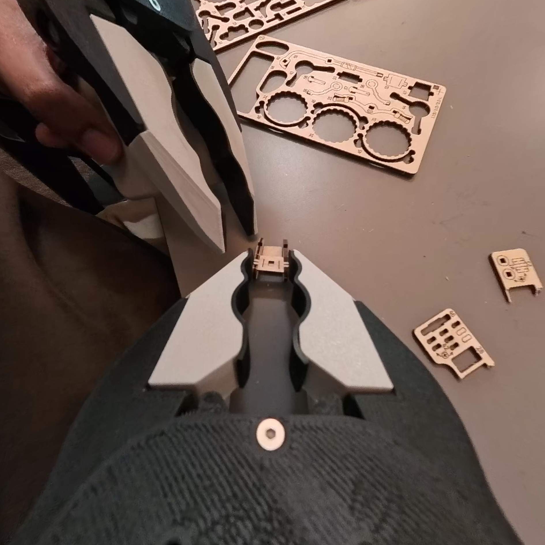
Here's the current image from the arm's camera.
From where the picture was taken, pixel (481,293) is about 14.6 cm away.
From where the picture was taken, pixel (155,362) is about 6.9 cm away.
The distance from the camera to pixel (453,170) is 17.0 cm.
From the camera's viewpoint, the farther of pixel (128,444) and pixel (488,65) is pixel (488,65).
The camera sees pixel (276,409) at a depth of 13.2 cm.
Looking through the camera, pixel (170,352) is about 7.2 cm away.
